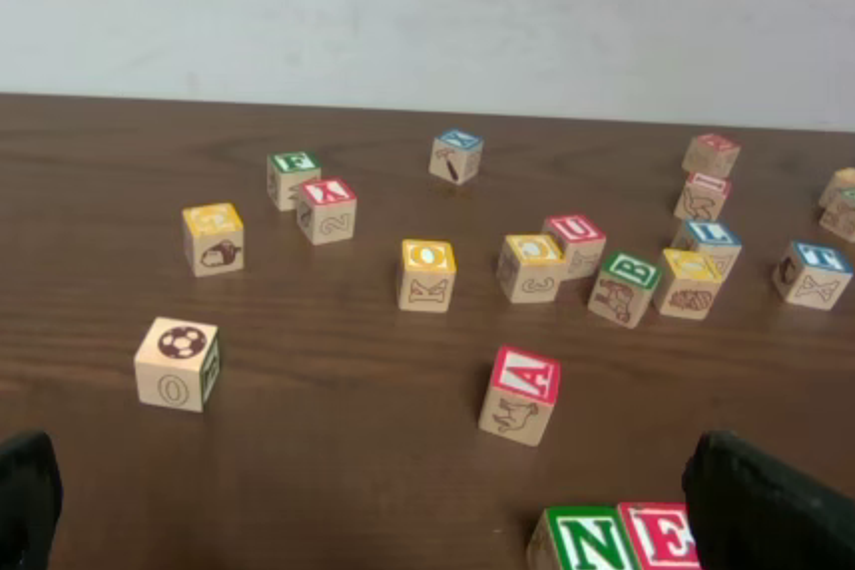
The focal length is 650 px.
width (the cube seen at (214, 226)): 1.3 inches
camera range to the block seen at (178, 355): 11.3 inches
